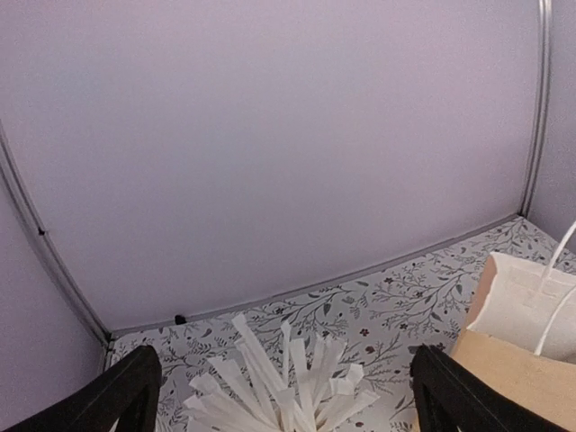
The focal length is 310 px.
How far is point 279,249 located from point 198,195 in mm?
193

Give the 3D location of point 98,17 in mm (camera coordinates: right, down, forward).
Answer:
(-278, -290, 336)

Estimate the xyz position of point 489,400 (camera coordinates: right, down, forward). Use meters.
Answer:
(0.051, 0.047, 0.054)

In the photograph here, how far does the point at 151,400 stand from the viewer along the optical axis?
0.083 metres

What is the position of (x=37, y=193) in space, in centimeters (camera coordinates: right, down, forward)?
(-44.4, -3.3, 42.6)

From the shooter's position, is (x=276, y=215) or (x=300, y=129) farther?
(x=276, y=215)

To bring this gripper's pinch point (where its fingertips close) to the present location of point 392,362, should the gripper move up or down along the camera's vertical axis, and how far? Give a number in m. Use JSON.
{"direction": "down", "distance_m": 0.199}

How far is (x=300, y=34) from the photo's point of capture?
0.425m

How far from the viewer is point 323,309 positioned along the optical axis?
581 millimetres

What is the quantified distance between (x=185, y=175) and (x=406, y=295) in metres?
0.476

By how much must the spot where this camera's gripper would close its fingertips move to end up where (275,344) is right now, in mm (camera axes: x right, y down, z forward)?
(-17, 189, 429)

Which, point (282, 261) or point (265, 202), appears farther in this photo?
point (282, 261)

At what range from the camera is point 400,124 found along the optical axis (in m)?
0.535

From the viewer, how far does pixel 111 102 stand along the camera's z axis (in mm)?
402

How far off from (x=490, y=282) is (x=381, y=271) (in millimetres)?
412

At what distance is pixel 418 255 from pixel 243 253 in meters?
0.401

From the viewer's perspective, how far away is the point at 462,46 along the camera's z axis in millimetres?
484

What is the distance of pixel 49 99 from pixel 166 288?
42.0 cm

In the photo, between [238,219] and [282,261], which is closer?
[238,219]

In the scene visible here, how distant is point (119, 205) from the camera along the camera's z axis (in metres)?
0.480

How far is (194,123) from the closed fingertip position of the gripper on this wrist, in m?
0.430

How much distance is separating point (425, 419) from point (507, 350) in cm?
15.7

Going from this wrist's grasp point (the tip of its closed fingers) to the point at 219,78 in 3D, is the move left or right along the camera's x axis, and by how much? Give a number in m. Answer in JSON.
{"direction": "left", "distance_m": 0.101}

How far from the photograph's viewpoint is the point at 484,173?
0.646 metres

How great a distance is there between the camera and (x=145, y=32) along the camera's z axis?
14.51 inches
